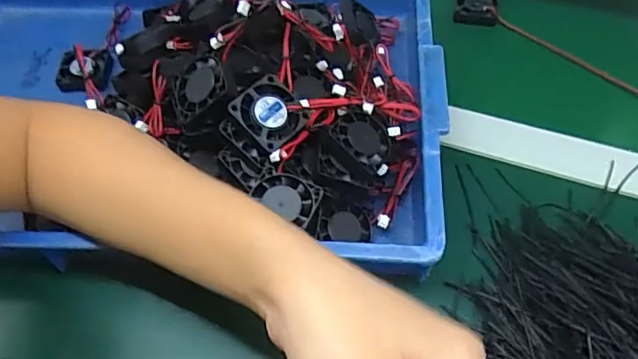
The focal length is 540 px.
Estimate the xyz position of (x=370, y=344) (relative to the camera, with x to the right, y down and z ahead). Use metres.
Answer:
(0.019, 0.061, 0.200)

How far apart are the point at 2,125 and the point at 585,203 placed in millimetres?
379

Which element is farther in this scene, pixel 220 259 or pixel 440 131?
pixel 440 131

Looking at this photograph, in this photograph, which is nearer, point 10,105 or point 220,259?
point 220,259

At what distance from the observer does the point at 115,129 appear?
0.318m

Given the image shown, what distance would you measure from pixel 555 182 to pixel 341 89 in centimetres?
17.1

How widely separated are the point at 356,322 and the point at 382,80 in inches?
10.38

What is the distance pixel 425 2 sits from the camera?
0.462 meters

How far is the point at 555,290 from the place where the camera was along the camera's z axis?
0.328m

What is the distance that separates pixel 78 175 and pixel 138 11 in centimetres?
28.7

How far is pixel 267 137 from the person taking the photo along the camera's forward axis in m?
0.331

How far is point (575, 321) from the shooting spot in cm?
31.1

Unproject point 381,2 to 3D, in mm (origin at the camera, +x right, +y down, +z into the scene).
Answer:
(57, -162, 495)

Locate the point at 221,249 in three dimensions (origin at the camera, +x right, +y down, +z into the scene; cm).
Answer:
(-4.3, 3.1, 24.2)

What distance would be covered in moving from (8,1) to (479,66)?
1.494ft

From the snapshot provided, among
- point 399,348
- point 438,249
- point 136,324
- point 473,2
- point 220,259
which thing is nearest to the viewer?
point 399,348

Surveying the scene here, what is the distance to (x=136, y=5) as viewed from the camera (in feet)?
1.716

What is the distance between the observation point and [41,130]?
0.312m

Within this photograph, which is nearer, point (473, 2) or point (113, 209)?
point (113, 209)

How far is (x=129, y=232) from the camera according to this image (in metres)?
0.290

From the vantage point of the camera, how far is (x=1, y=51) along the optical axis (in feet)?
1.641

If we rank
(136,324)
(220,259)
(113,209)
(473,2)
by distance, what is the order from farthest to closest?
1. (473,2)
2. (136,324)
3. (113,209)
4. (220,259)
